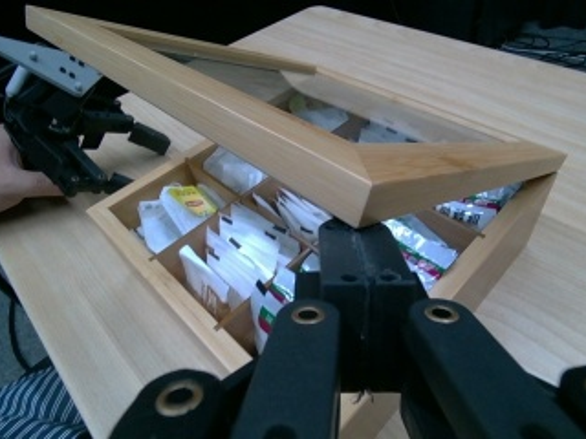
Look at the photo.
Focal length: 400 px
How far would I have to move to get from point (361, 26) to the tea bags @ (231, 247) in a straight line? roughly 51.2 centimeters
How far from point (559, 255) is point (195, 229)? Best guess: 26.7 centimeters.
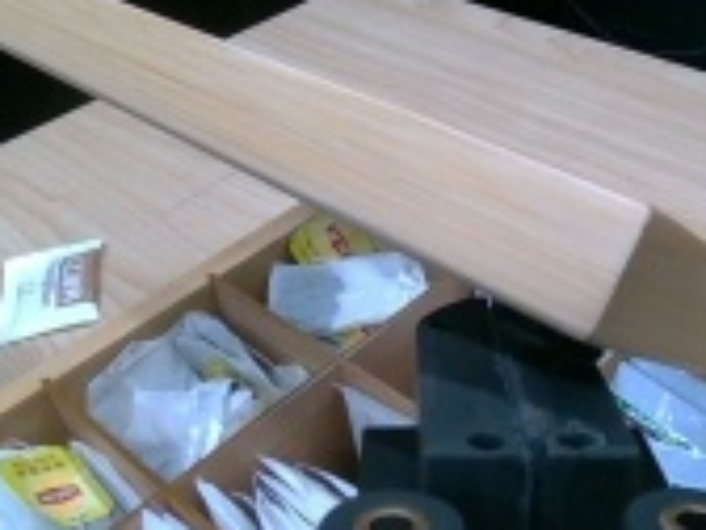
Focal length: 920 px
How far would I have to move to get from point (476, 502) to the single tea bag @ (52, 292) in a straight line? roughly 42.1 centimeters
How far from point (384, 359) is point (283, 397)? Best guess: 3.7 centimeters.
